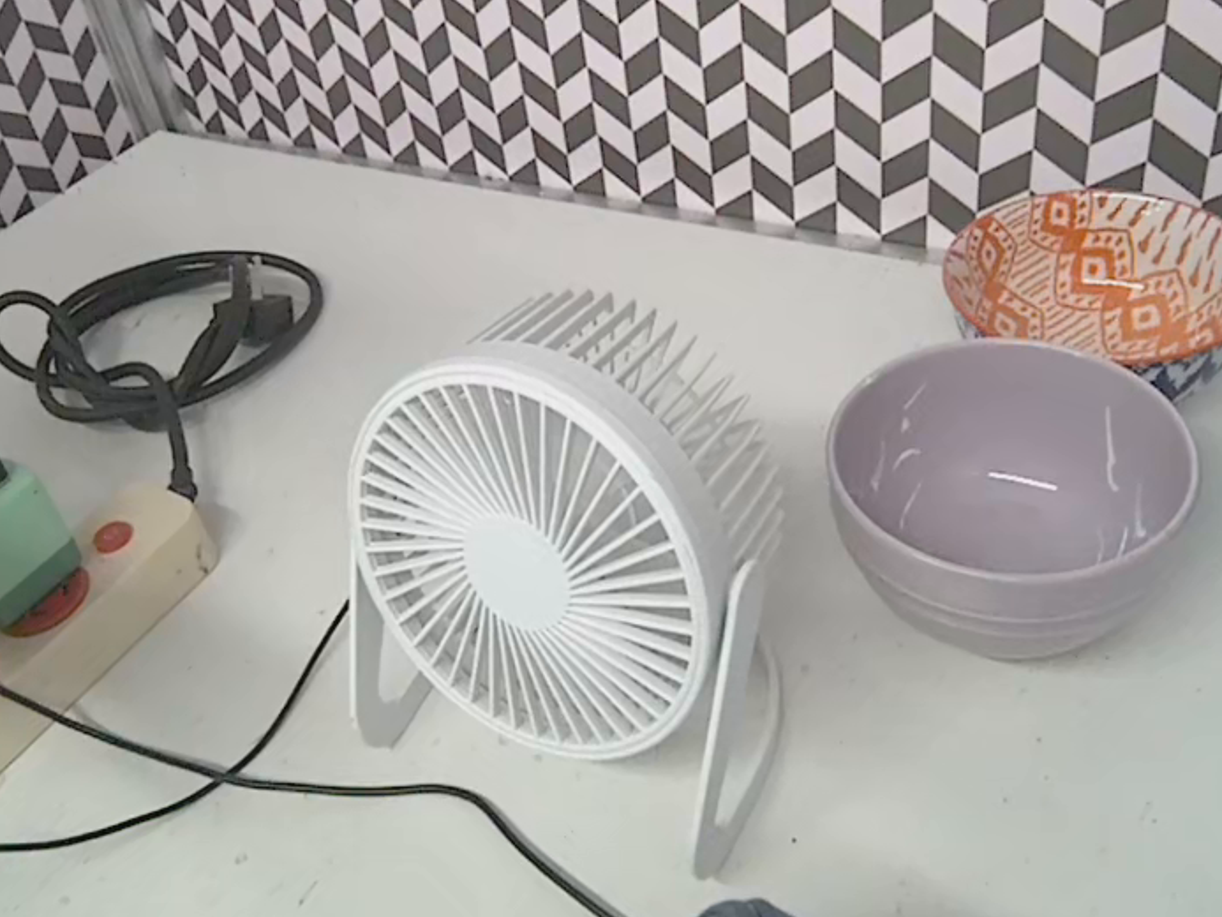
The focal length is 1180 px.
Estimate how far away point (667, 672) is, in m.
0.33
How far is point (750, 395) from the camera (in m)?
0.53
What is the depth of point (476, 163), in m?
0.74
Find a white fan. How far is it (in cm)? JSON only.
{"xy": [568, 506], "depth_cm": 32.3}
